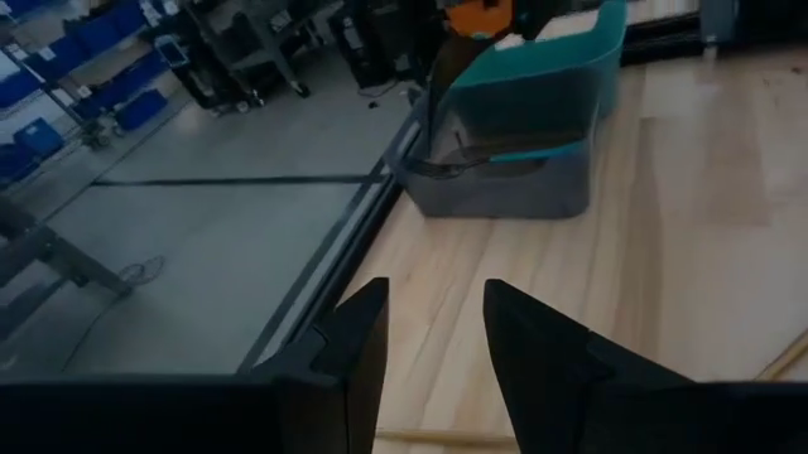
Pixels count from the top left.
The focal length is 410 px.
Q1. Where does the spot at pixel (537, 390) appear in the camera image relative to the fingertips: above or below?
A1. below

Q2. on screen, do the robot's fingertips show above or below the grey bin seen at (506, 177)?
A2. below

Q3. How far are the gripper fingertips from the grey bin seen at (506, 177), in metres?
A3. about 0.27 metres

